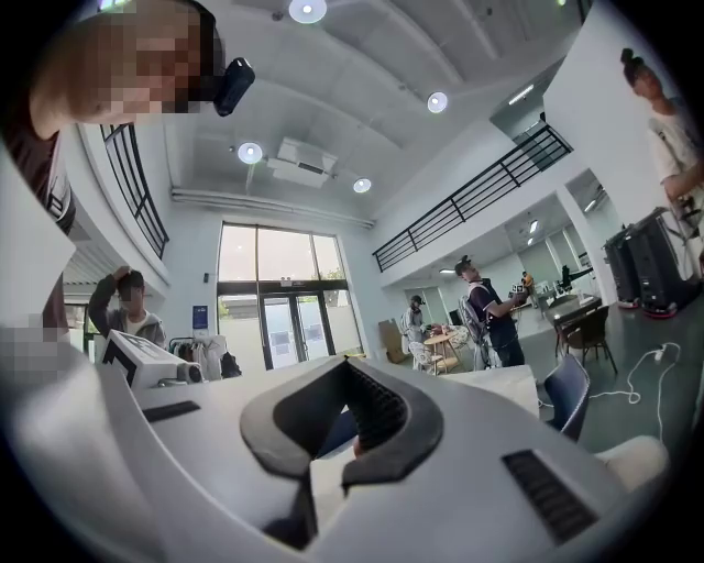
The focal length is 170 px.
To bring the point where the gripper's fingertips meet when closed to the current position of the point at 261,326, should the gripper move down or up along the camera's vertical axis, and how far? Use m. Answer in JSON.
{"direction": "down", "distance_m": 1.011}

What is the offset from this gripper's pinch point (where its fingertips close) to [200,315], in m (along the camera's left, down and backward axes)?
(2.889, 0.658, -2.414)

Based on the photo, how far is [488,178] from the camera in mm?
2807

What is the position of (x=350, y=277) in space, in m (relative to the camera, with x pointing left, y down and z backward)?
(0.021, -0.018, -5.010)

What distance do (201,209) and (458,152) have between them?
6706mm

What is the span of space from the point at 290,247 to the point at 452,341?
176.59 inches

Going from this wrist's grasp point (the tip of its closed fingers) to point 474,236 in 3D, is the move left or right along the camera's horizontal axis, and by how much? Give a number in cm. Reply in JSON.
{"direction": "right", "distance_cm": 276.6}

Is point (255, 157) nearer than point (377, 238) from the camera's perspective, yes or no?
Yes

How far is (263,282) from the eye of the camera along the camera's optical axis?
12.191 ft

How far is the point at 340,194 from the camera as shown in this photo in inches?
216.19

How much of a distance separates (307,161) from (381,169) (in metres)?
2.781

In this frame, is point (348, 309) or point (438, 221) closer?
point (438, 221)

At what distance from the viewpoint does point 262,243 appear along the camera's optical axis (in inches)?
161.69

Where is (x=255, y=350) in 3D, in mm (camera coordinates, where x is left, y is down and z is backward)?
(2047, 1550, -3128)

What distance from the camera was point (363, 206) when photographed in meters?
6.179

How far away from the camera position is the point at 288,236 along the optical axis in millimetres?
4658

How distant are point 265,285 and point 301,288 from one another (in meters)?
0.918

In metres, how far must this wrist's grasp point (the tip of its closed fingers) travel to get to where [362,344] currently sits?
4.866

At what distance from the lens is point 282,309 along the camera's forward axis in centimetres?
380.4

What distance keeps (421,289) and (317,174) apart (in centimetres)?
594.1

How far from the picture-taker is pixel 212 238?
315.4 cm

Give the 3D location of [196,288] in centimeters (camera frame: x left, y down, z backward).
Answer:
(309.8, 20.9, -261.7)

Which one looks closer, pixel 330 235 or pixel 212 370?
pixel 212 370

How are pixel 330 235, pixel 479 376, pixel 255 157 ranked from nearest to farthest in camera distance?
pixel 479 376 < pixel 255 157 < pixel 330 235

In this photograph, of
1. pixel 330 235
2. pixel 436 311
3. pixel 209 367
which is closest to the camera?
pixel 209 367

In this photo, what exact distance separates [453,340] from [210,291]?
15.501 feet

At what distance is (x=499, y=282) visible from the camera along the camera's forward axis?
564.8 cm
